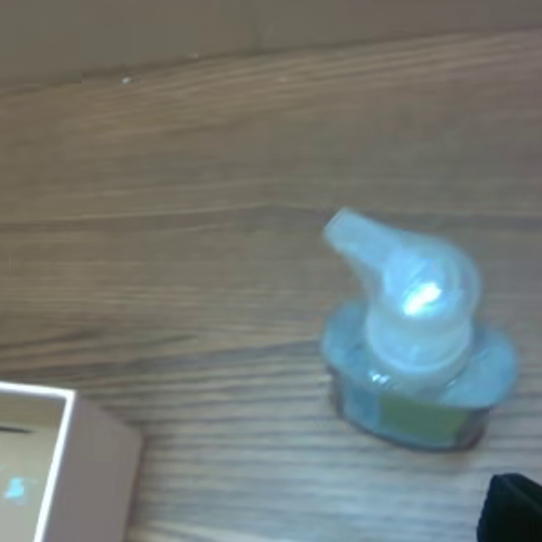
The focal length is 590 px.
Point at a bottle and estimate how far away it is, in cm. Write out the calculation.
Location: (422, 366)
Opposite edges: (326, 328), (501, 331)
Apparent size = √((501 − 326)² + (331 − 328)²) = 175 px
Physical size ≈ 7.3 cm
Depth = focal length × physical size ÷ apparent size = 590 × 7.3 ÷ 175 = 24.6 cm
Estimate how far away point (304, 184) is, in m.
0.42
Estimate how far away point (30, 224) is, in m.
0.48
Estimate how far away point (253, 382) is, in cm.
37.1
